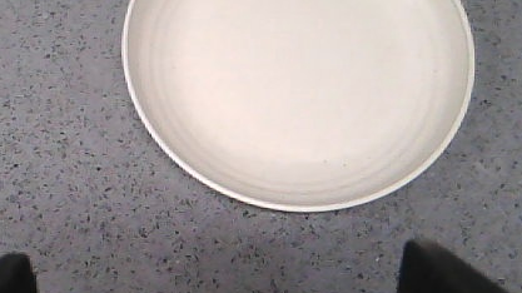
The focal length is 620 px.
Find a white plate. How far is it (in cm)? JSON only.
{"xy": [298, 55], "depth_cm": 36.6}
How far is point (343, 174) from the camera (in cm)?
33.7
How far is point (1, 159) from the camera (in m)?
0.35
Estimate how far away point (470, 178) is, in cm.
34.8
